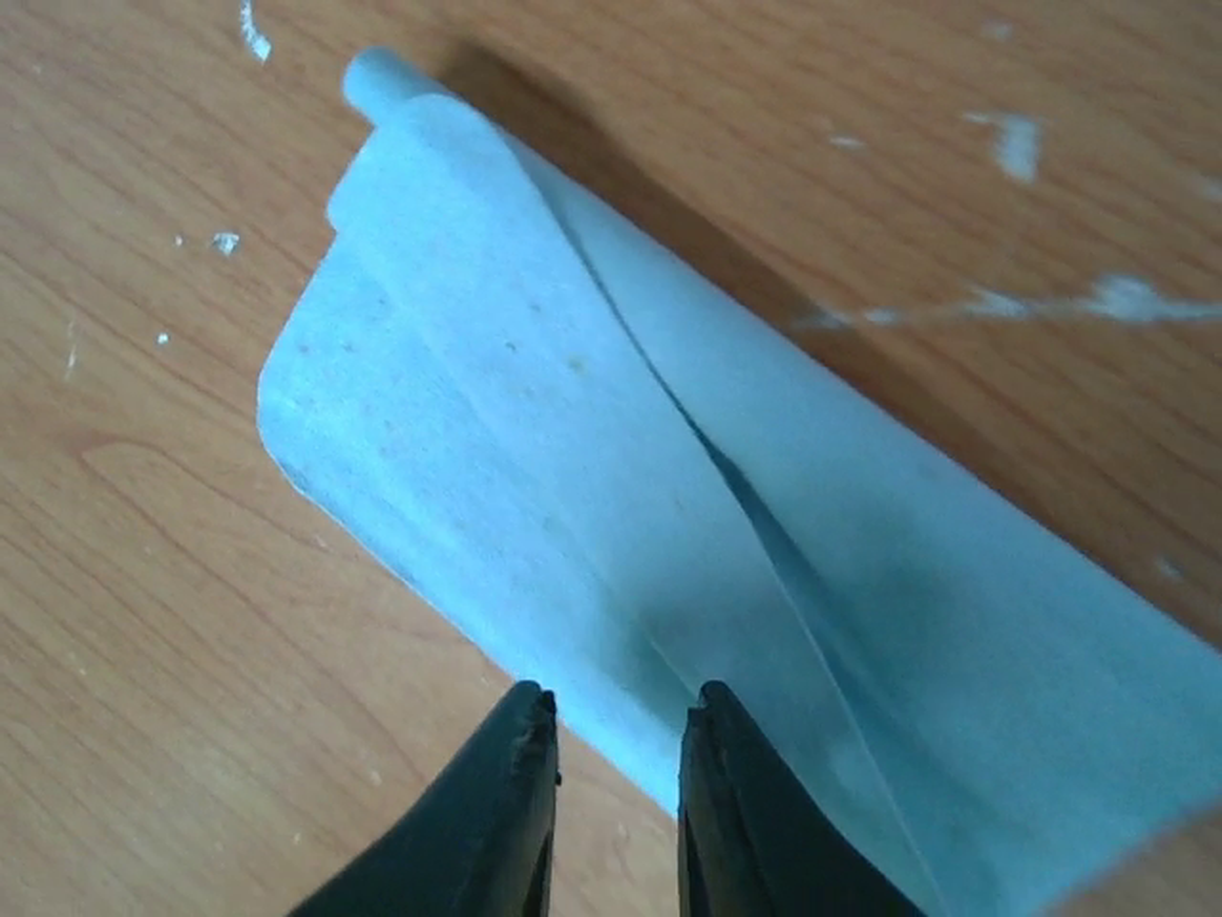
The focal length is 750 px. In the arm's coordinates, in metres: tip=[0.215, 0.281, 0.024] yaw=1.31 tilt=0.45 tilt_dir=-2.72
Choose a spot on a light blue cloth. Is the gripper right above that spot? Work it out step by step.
Light blue cloth: pixel (634, 495)
Where the gripper would land: (646, 671)
Offset right in the picture ≈ 0.000 m
Offset up in the picture ≈ 0.027 m
Picture right, in the arm's axes = (cos(yaw), sin(yaw)) = (cos(1.31), sin(1.31)) = (0.258, 0.966)
Picture up, in the arm's axes = (-sin(yaw), cos(yaw)) = (-0.966, 0.258)
Move = offset right · picture right + offset up · picture up = 0.000 · (0.258, 0.966) + 0.027 · (-0.966, 0.258) = (-0.026, 0.007) m
Goal = tip + move = (0.215, 0.281) + (-0.026, 0.007) = (0.189, 0.288) m
Distance to move = √((-0.026)² + 0.007²) = 0.027 m
Lined up (within 0.02 m)? 0.027 ≥ 0.02, so no
